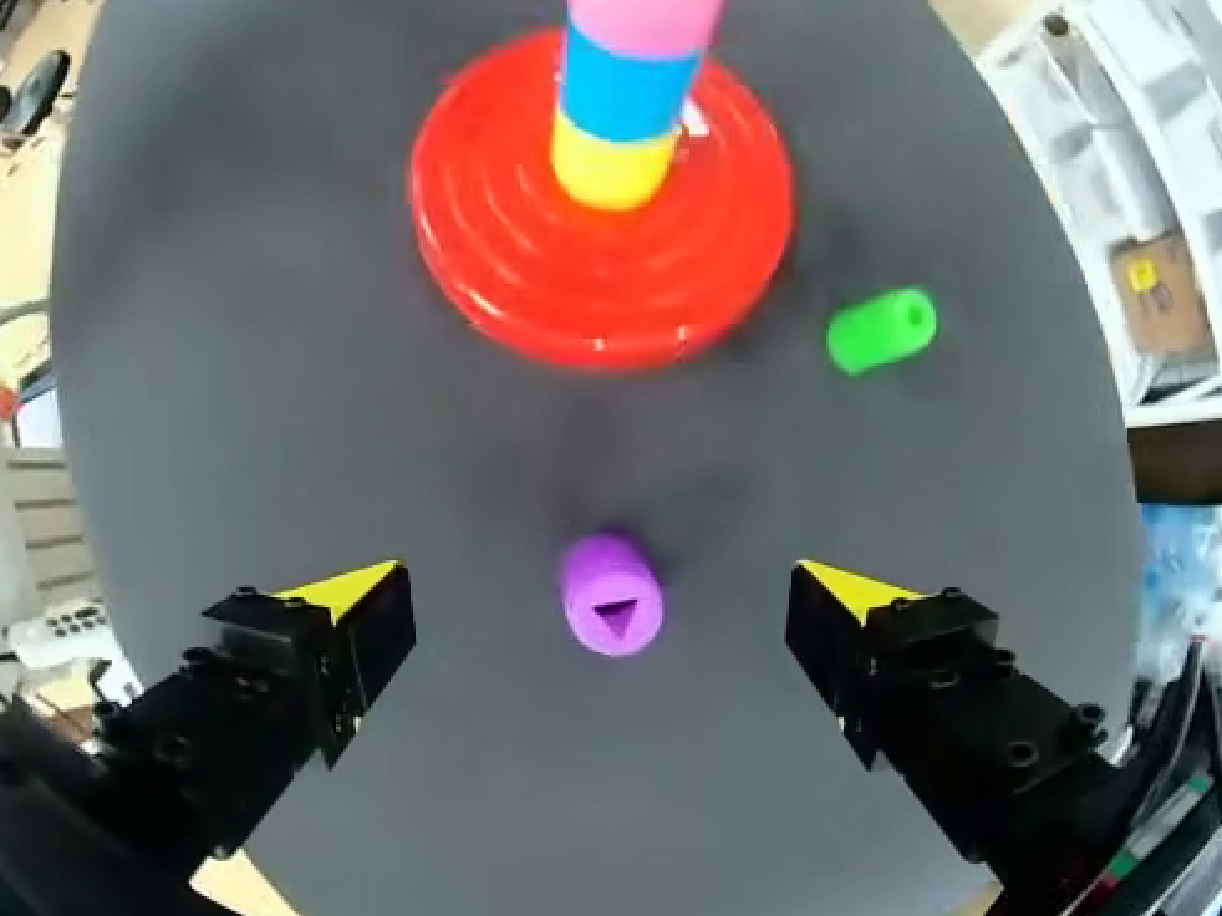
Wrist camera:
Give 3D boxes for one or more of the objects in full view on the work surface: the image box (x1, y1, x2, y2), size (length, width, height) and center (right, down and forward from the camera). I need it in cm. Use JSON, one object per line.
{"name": "purple cylinder", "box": [560, 533, 665, 657], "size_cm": [3.3, 3.0, 5.5], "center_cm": [-0.2, 4.9, 19.3]}
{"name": "green cylinder", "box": [826, 286, 938, 376], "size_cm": [2.9, 2.4, 5.4], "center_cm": [11.4, -5.0, 20.3]}

